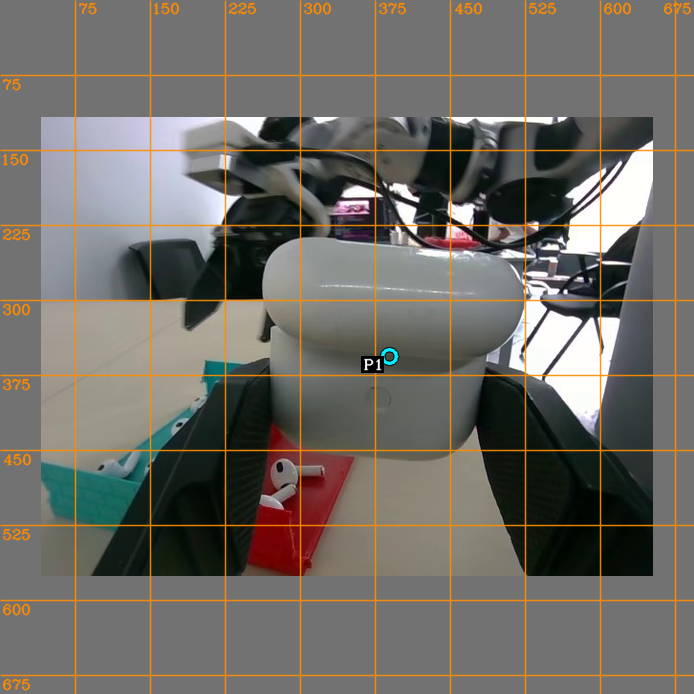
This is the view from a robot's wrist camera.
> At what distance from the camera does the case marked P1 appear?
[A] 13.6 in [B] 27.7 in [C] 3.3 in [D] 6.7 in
C
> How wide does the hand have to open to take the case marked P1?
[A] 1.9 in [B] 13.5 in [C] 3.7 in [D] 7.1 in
A
